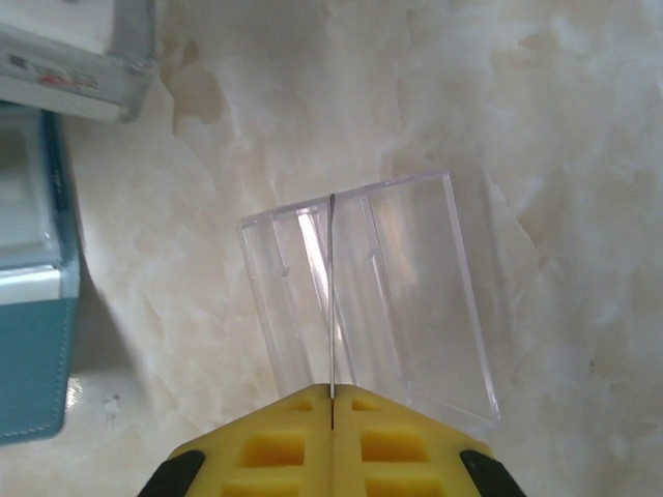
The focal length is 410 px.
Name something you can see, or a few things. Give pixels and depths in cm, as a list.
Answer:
- credit card (332, 290): 21.0 cm

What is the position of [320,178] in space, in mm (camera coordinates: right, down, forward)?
(-6, -38, 207)

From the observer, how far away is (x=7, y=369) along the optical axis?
0.171 metres

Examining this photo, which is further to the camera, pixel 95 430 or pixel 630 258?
pixel 630 258

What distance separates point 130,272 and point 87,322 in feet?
0.102

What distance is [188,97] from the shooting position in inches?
7.72

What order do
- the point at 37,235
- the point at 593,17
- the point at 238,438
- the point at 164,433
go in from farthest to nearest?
the point at 593,17, the point at 164,433, the point at 37,235, the point at 238,438

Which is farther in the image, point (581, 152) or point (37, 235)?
point (581, 152)

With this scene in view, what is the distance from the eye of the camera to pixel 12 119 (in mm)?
178

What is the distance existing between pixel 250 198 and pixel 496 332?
15.1cm

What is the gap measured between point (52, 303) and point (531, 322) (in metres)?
0.243

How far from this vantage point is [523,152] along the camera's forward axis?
0.222m

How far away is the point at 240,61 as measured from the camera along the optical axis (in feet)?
0.652

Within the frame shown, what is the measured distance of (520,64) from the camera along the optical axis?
0.720 feet

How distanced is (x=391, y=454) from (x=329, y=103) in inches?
6.88

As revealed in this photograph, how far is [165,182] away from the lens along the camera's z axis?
0.196m

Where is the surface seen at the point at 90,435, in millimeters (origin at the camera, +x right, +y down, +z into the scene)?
(-117, 89, 196)

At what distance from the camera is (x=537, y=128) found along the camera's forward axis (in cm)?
22.3
